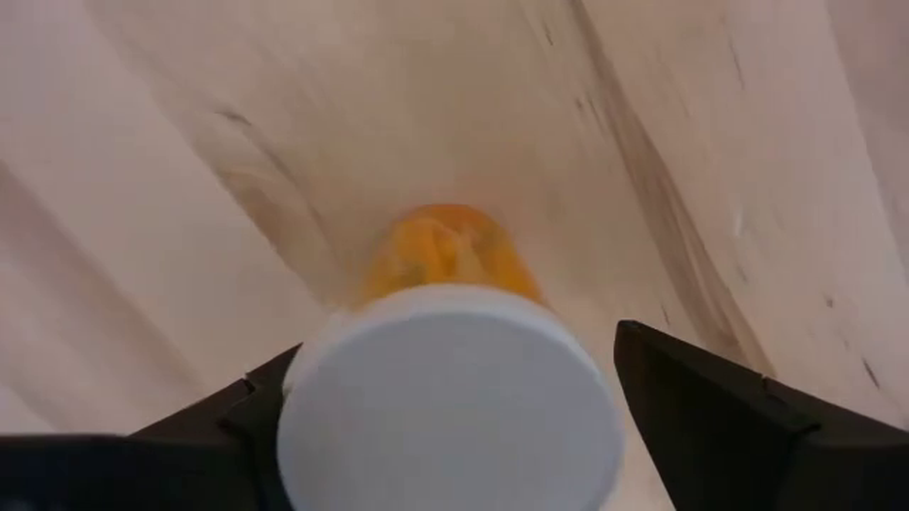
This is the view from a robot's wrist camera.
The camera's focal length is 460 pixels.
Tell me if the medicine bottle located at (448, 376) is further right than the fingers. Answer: no
